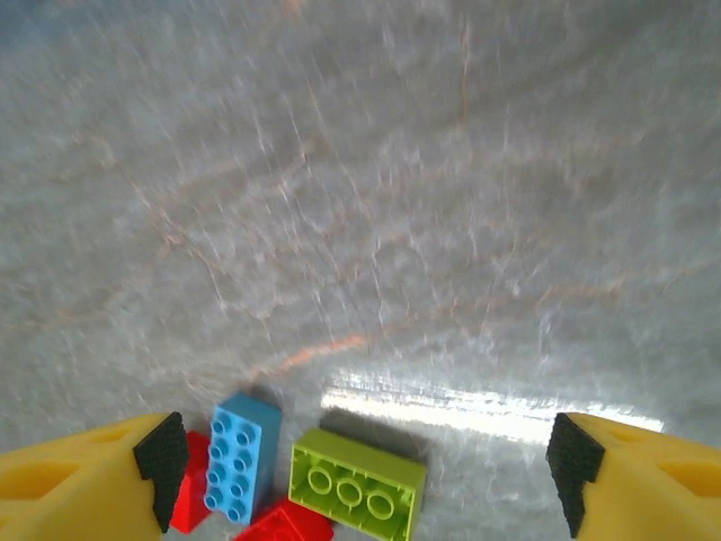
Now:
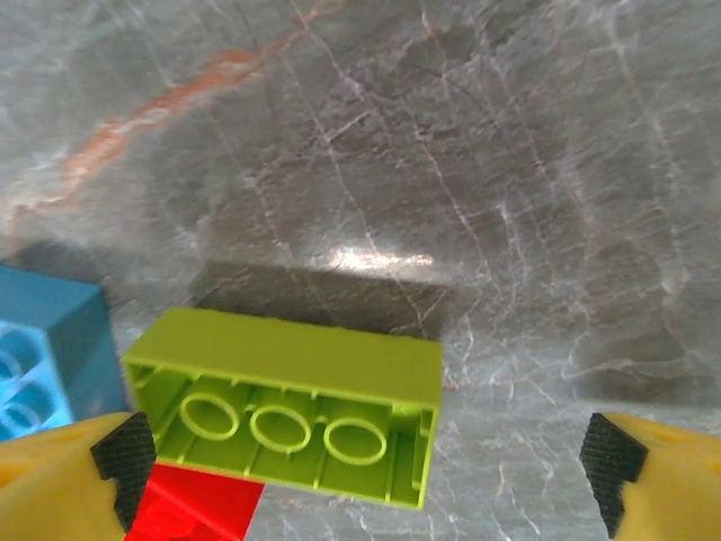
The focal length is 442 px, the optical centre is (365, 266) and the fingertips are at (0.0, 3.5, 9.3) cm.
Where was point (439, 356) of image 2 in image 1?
[424, 472]
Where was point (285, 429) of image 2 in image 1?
[351, 494]
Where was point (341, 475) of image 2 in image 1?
[373, 524]
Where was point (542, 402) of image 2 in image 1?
[478, 513]
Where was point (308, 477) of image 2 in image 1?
[357, 521]
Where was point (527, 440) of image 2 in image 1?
[472, 536]
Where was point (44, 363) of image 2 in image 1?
[256, 443]
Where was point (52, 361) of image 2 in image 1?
[259, 442]
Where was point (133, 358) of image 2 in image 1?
[296, 446]
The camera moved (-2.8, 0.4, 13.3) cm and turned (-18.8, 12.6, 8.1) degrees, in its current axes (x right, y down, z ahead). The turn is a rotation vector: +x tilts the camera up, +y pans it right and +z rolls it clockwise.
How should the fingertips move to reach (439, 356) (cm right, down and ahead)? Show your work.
Same point in image 1: (424, 472)
Lens distortion: small
With the camera's turn undone = (424, 472) rotated by (18.8, -12.6, -8.1) degrees = (341, 310)
Parallax in x = 341 - 439 = -98 px
Pixels from centre = 341 - 365 = -24 px
Depth = (focal length × move right - pixels from centre × move ahead) / parallax = (442 × (-2.8) - (-24) × 13.3) / (-98) = (-1237.6 - (-319.2)) / (-98) = -918.4 / (-98) = 9.4 cm
Right of the camera = (x - centre x) × depth / focal length = (439 - 365) × 9.4 / 442 = 1.6 cm
Down from the camera = (y - centre y) × depth / focal length = (356 - 266) × 9.4 / 442 = 1.9 cm
From the fingertips = (right, down, depth) - fingertips = (1.6, 1.9, 9.4) - (0.0, 3.5, 9.3) = (1.6, -1.6, 0.1) cm
Would the fingertips close on that exact spot? maybe
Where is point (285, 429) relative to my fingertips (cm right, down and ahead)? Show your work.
Same point in image 1: (351, 494)
Lens distortion: small
With the camera's turn undone = (351, 494) rotated by (18.8, -12.6, -8.1) degrees = (278, 341)
Parallax in y = 341 - 429 = -88 px
Pixels from centre = 341 - 266 = 75 px
Depth = (focal length × move down - pixels from centre × move ahead) / parallax = (442 × 0.4 - 75 × 13.3) / (-88) = (176.8 - 997.5) / (-88) = -820.7 / (-88) = 9.3 cm
Right of the camera = (x - centre x) × depth / focal length = (285 - 365) × 9.3 / 442 = -1.7 cm
Down from the camera = (y - centre y) × depth / focal length = (429 - 266) × 9.3 / 442 = 3.4 cm
From the fingertips = (right, down, depth) - fingertips = (-1.7, 3.4, 9.3) - (0.0, 3.5, 9.3) = (-1.7, -0.1, 0.0) cm
Would the fingertips close on that exact spot? yes
